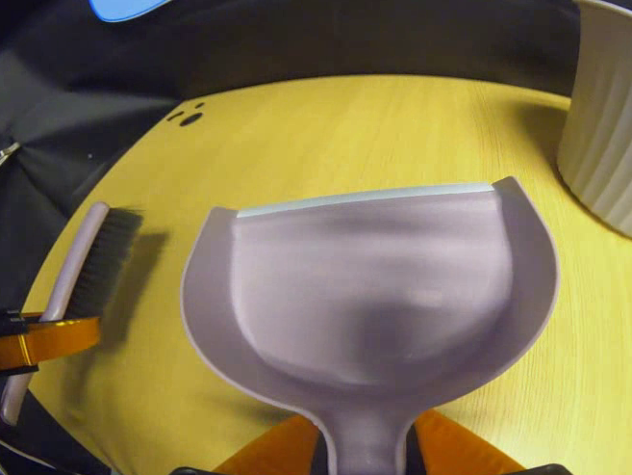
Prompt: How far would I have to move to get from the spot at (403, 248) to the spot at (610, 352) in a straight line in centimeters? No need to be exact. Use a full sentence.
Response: Measured in 3D, the distance from the spot at (403, 248) to the spot at (610, 352) is 16 centimetres.

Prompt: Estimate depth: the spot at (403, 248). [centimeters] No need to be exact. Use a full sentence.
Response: Seen from the camera, the spot at (403, 248) lies at a depth of 17 centimetres.

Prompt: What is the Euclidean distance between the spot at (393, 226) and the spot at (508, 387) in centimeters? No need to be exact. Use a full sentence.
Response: Measured point to point, the spot at (393, 226) and the spot at (508, 387) are 13 centimetres apart.

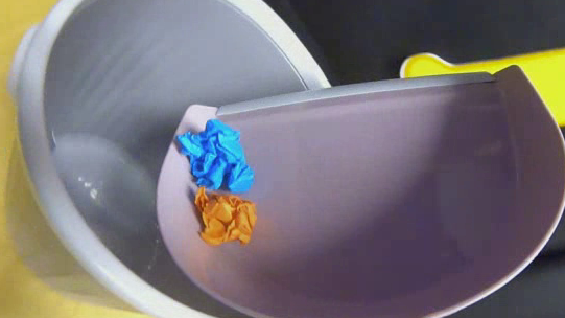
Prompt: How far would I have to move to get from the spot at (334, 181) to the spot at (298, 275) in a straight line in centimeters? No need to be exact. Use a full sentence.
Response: Measured in 3D, the distance from the spot at (334, 181) to the spot at (298, 275) is 6 centimetres.

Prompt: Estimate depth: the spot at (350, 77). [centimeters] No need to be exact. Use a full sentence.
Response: Seen from the camera, the spot at (350, 77) lies at a depth of 32 centimetres.

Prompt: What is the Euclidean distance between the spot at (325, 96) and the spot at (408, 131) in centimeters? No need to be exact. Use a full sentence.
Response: Measured point to point, the spot at (325, 96) and the spot at (408, 131) are 5 centimetres apart.

